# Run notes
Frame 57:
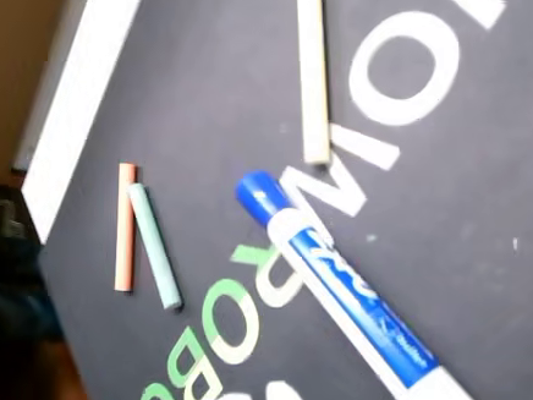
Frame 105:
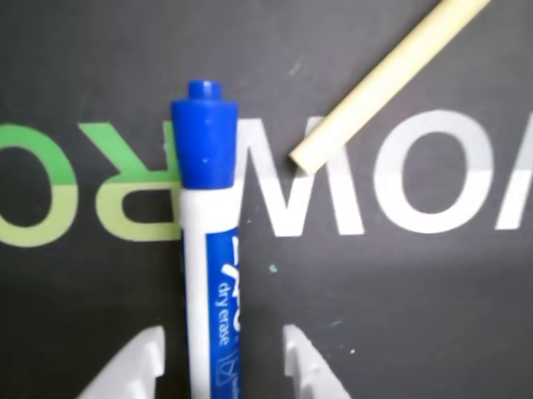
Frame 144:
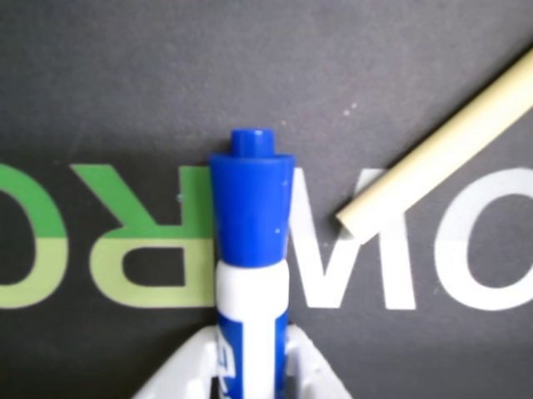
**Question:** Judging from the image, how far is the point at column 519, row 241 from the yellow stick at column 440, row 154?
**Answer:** About 0.039 m, straight-line.

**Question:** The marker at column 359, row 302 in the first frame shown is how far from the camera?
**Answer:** Looks like 0.147 m.

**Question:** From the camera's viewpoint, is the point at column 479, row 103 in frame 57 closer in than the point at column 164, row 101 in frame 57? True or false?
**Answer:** True

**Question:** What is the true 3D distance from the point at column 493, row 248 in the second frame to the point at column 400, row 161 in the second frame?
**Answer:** Just about 0.046 m.

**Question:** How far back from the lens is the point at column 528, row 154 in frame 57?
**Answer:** That's 0.131 m.

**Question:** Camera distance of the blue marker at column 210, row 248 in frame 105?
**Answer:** 0.080 m from the camera.

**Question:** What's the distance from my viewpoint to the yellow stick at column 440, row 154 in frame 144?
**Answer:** I'd say 0.063 m.

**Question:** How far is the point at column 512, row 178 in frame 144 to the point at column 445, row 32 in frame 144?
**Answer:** It's about 0.040 m.

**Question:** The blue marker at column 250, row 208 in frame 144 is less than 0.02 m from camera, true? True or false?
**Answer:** False

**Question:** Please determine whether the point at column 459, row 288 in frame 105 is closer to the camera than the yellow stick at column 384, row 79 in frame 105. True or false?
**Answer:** False

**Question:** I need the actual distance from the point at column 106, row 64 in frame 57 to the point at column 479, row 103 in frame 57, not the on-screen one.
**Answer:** Looks like 0.254 m.

